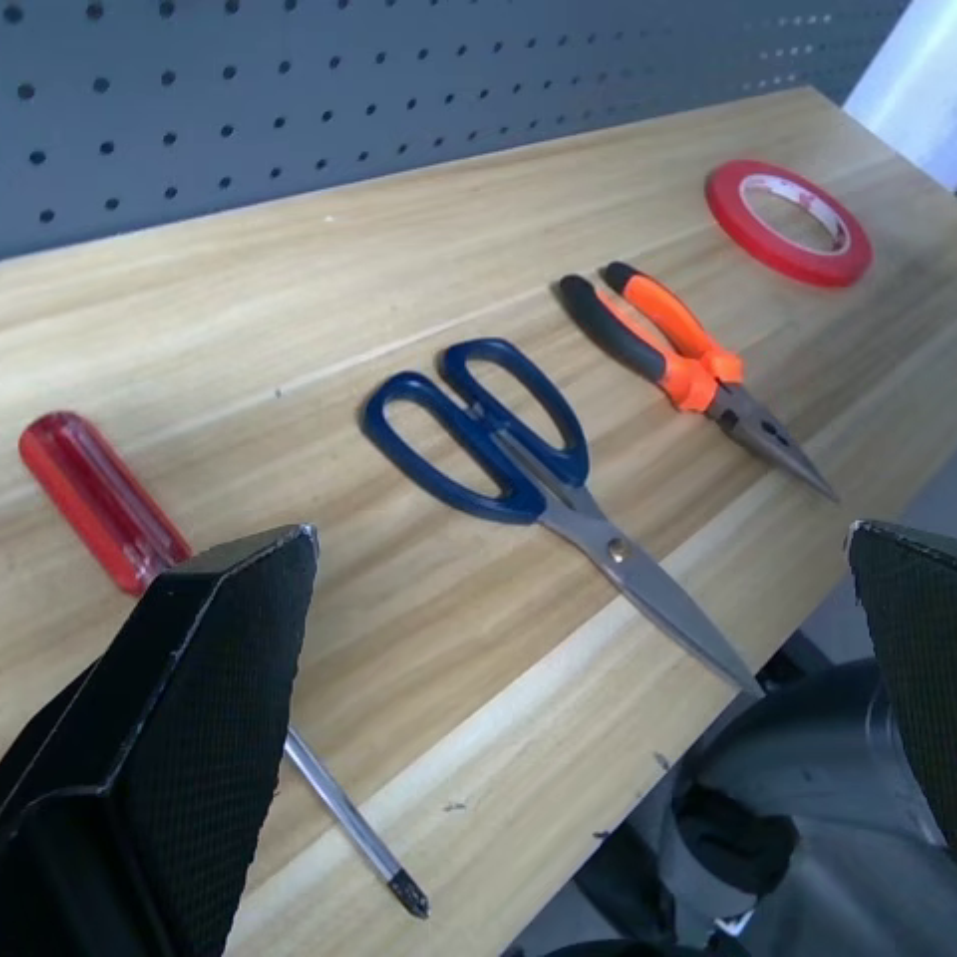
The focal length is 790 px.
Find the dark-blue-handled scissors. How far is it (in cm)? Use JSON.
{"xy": [541, 479], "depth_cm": 31.0}
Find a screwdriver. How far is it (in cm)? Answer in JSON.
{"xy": [84, 477], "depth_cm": 23.2}
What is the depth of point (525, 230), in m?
0.418
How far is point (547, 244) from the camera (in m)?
0.417
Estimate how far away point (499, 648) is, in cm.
27.0
